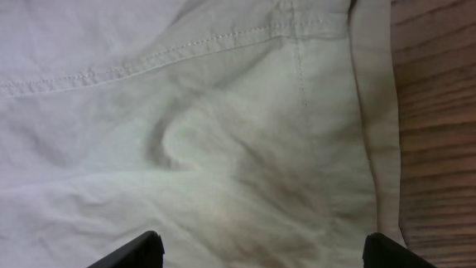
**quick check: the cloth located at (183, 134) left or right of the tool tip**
Left

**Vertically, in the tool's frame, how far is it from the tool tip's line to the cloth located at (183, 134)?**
Up 3 millimeters

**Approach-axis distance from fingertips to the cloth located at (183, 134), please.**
Approx. 100 millimeters

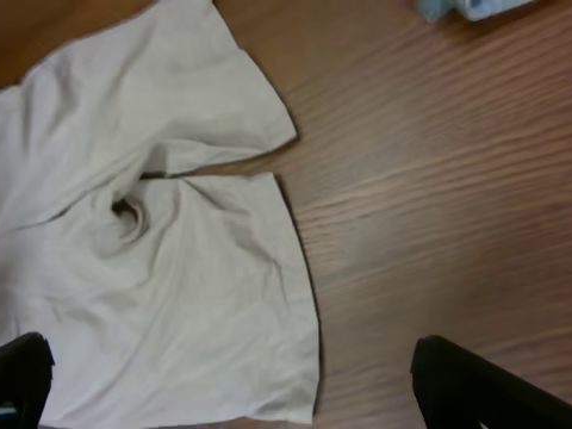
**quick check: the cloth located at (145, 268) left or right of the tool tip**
Left

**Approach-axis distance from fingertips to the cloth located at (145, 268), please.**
Approx. 323 millimeters

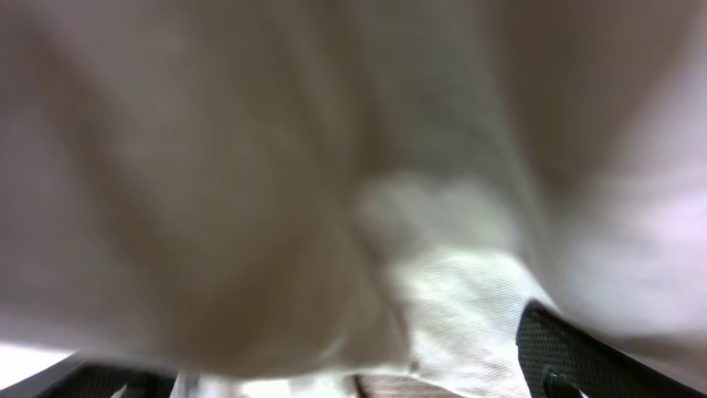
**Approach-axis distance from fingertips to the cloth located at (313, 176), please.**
Approx. 7 millimeters

